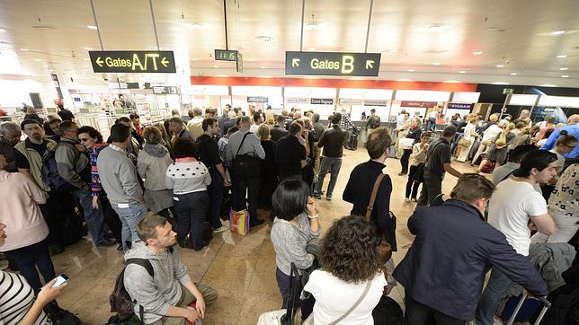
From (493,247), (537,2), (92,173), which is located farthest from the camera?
(537,2)

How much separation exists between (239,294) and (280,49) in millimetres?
8094

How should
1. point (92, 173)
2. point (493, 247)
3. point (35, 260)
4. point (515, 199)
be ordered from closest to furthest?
point (493, 247), point (515, 199), point (35, 260), point (92, 173)

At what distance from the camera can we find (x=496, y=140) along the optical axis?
6.75 meters

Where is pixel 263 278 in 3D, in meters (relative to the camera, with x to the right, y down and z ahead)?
(-0.31, 1.41, 2.74)

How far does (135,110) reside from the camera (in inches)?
398

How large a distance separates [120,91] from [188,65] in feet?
13.0

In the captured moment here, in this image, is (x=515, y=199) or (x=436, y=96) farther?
(x=436, y=96)

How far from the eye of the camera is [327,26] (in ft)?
17.6

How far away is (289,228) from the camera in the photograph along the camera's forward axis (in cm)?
163

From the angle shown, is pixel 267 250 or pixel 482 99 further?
pixel 482 99

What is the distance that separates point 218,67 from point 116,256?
12.2 m

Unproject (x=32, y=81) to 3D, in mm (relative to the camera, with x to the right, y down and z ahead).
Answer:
(-22304, -7070, 19734)

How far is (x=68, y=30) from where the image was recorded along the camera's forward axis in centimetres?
608

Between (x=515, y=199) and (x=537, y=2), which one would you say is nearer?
(x=515, y=199)

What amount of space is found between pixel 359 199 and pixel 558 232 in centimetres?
215

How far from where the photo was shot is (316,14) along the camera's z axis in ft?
15.0

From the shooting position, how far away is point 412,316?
175cm

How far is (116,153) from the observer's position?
8.00 ft

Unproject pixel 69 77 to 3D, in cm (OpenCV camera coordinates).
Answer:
(-1971, -762, 2036)

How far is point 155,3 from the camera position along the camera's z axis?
4.17 meters

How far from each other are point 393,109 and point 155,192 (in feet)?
42.3

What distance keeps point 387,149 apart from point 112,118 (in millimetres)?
12713
